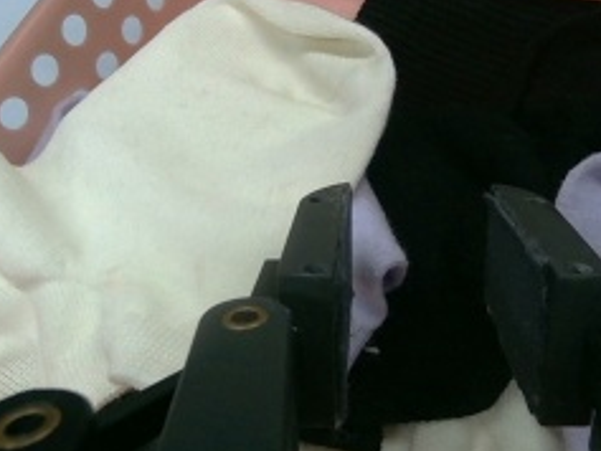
Next: depth of the point at (404, 444) minus depth of the point at (315, 307). I need it in millimetres.
=> 52
distance from camera to the point at (297, 112), in millimetres?
=> 131
Depth reading at the point at (257, 26), in millimetres?
=> 147
